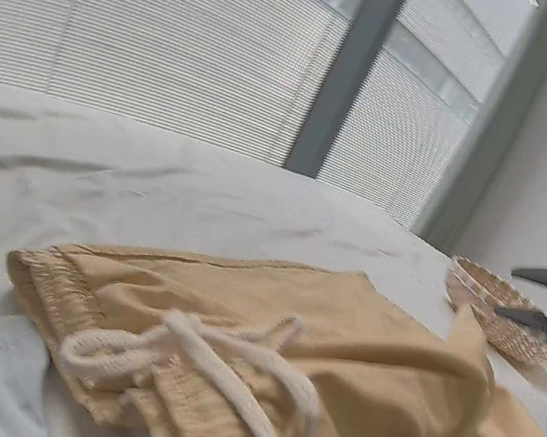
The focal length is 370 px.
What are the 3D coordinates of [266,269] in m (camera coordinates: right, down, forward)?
(-0.008, 0.059, 0.430)

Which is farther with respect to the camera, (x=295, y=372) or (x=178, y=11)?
(x=178, y=11)

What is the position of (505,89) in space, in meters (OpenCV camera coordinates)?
(1.188, -0.714, 1.714)

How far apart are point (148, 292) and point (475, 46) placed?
6.683 ft

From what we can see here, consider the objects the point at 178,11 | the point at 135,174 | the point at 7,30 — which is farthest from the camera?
the point at 178,11

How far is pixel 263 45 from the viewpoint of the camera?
134.7 cm

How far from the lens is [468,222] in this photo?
200.7 centimetres

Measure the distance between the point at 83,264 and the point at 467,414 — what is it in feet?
0.878

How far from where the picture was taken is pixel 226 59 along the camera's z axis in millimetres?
1305

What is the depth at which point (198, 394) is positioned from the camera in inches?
4.13

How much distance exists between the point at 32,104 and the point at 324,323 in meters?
0.764

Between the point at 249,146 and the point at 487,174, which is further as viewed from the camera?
the point at 487,174

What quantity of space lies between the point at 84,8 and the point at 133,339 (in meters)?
1.242

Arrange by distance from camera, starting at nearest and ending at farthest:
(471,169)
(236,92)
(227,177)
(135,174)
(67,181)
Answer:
(67,181) < (135,174) < (227,177) < (236,92) < (471,169)

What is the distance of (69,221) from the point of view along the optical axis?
337mm

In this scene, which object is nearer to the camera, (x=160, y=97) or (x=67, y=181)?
(x=67, y=181)

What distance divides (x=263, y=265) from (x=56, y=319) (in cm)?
27.7

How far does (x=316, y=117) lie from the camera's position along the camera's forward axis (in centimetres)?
153.9

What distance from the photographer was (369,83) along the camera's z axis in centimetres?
152.8

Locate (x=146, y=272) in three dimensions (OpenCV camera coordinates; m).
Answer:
(-0.083, 0.033, 0.231)

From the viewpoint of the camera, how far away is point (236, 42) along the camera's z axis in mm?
1295

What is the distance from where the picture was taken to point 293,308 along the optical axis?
1.209 ft

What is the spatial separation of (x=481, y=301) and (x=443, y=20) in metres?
1.513
